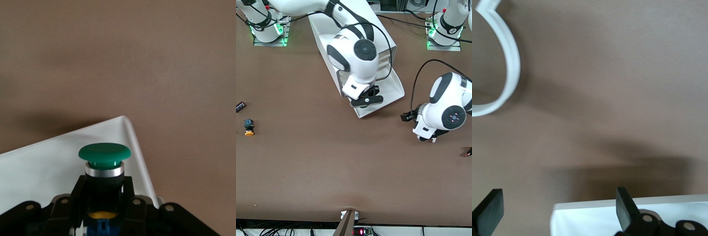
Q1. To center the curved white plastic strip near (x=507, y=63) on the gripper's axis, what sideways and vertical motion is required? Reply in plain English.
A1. Roughly 7.0 centimeters left and 12.5 centimeters up.

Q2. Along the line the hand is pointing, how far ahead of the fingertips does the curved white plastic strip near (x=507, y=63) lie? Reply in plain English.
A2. Estimated 8.1 centimeters.

